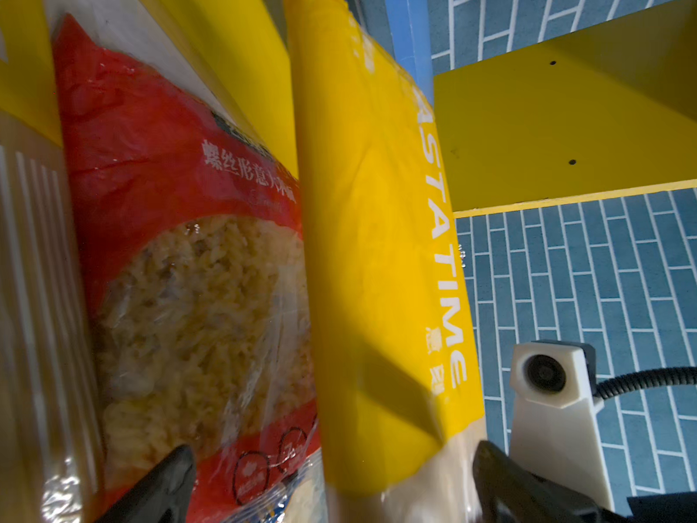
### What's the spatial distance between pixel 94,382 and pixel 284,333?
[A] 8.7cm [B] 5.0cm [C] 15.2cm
[A]

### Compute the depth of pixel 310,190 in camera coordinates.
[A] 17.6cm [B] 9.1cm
[B]

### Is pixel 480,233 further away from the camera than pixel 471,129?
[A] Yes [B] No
[A]

